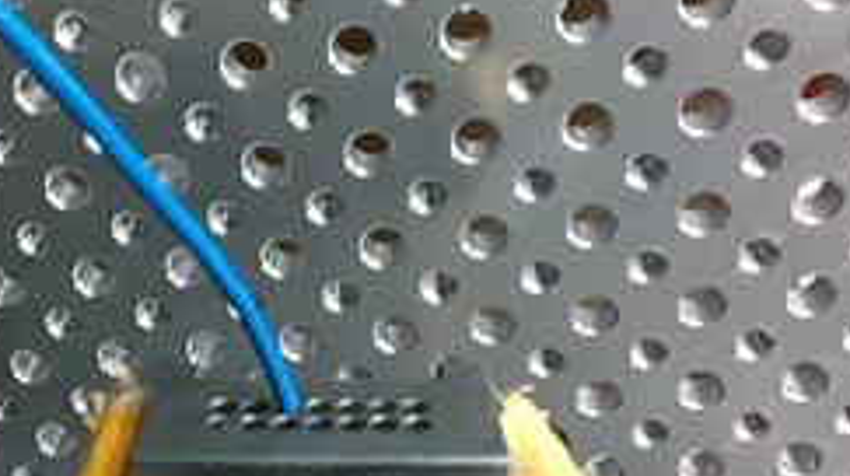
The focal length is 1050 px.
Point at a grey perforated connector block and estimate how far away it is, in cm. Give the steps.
Pixel: (372, 467)
Endpoints: (134, 453), (505, 453)
Size in the image = 505 - 134 = 371 px
Actual size ≈ 4.0 cm
Depth = focal length * actual size / size in the image = 1050 * 4.0 / 371 = 11.3 cm
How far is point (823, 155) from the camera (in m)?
0.191
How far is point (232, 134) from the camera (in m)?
0.200
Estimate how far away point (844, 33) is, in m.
0.180
